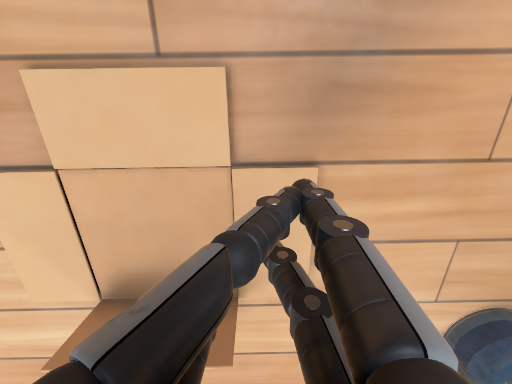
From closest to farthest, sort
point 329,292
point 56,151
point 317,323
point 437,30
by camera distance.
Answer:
point 329,292, point 317,323, point 437,30, point 56,151

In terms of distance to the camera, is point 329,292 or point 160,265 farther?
point 160,265

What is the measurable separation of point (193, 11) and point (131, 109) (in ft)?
0.326

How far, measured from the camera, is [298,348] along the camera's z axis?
0.271 ft

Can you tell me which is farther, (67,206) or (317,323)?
(67,206)

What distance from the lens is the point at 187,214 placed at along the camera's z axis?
0.248 m

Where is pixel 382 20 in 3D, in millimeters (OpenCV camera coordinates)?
(108, -146, 189)

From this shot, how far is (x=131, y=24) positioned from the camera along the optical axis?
0.188 metres

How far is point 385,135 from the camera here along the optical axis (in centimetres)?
22.5

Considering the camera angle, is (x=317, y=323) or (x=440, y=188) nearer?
(x=317, y=323)

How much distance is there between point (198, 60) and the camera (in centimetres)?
19.9

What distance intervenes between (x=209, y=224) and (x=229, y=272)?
196mm

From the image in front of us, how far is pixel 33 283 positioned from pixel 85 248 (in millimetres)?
91

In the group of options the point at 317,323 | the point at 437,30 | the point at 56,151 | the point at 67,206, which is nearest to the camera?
the point at 317,323

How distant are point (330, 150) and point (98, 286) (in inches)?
13.20

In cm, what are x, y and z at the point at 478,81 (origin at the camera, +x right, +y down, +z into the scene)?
(20.8, -10.3, 20.8)

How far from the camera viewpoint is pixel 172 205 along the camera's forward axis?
244mm

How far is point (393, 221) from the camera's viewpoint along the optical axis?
0.857ft

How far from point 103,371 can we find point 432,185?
1.002 feet

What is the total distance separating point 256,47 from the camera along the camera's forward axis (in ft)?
0.641

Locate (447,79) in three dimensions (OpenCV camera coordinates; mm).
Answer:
(178, -105, 207)

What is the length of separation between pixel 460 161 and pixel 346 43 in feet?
0.570

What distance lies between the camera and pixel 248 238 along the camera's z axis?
0.247ft
